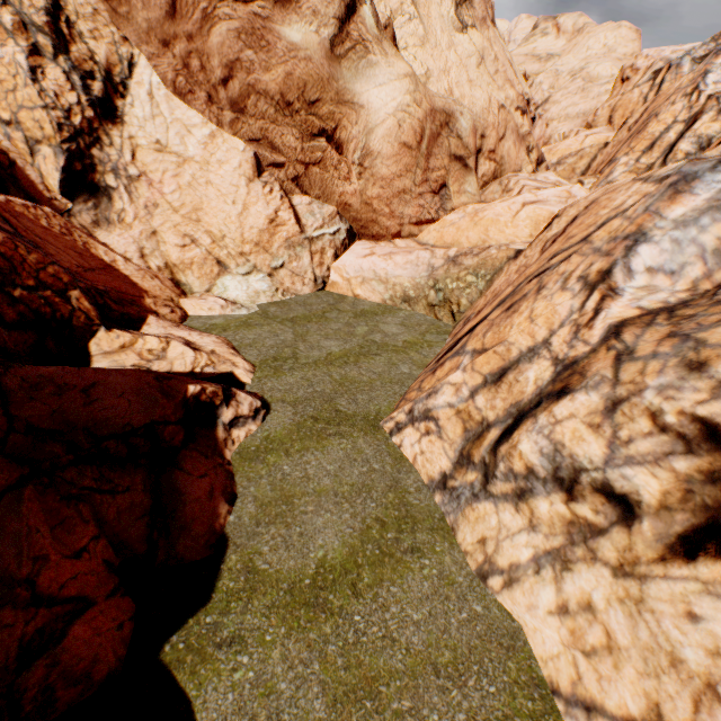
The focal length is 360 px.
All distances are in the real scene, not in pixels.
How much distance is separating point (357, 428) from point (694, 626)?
620 cm

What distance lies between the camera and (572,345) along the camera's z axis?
5.72 m

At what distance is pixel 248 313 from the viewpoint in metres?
13.5

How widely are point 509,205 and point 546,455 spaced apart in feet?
48.5

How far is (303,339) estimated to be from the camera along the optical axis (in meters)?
12.2

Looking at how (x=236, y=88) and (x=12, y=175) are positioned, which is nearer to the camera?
(x=12, y=175)

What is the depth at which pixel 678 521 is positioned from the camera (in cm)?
402

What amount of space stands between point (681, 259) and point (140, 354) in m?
11.7

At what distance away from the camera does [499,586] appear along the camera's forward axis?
561 centimetres

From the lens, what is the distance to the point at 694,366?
4.16 meters

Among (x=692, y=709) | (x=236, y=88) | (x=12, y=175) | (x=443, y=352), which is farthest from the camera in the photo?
(x=236, y=88)

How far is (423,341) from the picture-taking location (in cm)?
1311

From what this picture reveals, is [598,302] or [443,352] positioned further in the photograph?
[443,352]

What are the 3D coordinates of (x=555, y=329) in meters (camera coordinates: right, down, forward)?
(3.41, -0.54, 6.28)

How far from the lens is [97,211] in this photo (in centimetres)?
1401

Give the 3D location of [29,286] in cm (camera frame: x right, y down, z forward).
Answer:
(-760, -170, 828)

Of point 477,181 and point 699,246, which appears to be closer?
point 699,246

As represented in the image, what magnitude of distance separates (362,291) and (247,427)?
32.1ft

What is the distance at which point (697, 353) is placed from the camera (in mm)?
4219

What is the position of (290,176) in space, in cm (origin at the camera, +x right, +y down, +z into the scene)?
(-323, -846, 1656)

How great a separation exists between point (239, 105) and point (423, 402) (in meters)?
14.8

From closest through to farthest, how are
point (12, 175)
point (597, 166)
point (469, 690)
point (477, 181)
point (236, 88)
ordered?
point (469, 690), point (12, 175), point (236, 88), point (477, 181), point (597, 166)

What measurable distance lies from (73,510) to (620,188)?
1325 cm
